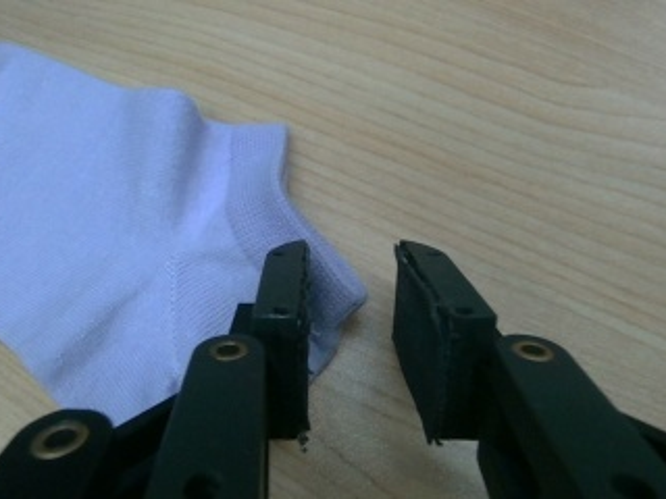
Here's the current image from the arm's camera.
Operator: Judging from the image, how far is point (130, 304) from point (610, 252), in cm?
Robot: About 12.5 centimetres
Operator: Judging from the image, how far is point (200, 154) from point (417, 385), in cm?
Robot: About 8.9 centimetres
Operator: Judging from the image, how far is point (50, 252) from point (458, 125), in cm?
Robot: About 12.3 centimetres
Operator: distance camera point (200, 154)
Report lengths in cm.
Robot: About 13.0 centimetres
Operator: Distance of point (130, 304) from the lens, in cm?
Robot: About 11.0 centimetres
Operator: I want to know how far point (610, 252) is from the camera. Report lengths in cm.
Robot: About 12.2 centimetres
